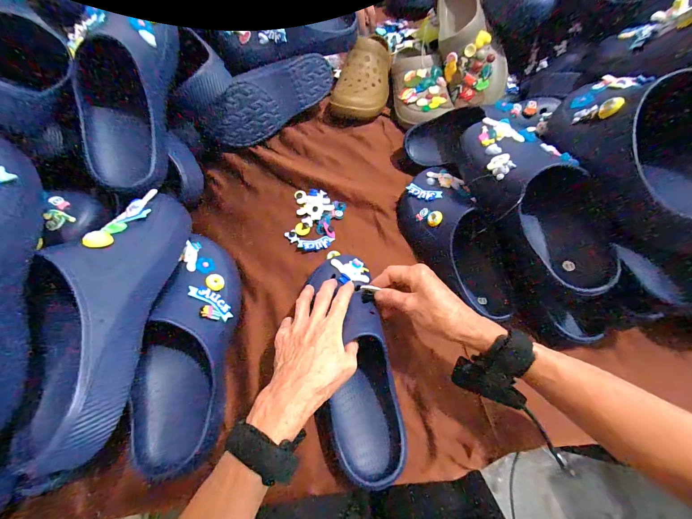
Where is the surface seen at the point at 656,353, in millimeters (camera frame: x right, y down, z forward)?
(451, 137, 424)

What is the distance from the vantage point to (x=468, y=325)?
0.306 m

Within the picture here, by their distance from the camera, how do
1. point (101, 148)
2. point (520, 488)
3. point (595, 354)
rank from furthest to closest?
point (520, 488), point (595, 354), point (101, 148)

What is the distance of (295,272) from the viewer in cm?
47.9

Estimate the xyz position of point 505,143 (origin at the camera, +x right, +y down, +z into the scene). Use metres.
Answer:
(0.221, -0.161, 0.406)

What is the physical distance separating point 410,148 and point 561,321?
376mm

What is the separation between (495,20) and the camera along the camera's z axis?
569 millimetres

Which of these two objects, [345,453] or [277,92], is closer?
[345,453]

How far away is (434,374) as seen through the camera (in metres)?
0.398

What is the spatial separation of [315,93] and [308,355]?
1.745 ft

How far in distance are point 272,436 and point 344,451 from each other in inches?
4.52

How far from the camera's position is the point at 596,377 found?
0.873 feet

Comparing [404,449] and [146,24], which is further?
[146,24]

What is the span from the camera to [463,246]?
0.451m

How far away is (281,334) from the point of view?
0.337 meters

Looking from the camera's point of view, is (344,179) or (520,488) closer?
(344,179)

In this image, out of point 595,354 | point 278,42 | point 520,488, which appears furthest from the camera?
point 520,488

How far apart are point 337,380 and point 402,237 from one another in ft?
0.922

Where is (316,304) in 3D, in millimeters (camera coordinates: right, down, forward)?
(-35, 54, 349)

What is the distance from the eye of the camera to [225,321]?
382mm

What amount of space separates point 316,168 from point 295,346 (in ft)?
1.213

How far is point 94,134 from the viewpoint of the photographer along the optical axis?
36.8cm

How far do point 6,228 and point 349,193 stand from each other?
43.1 centimetres
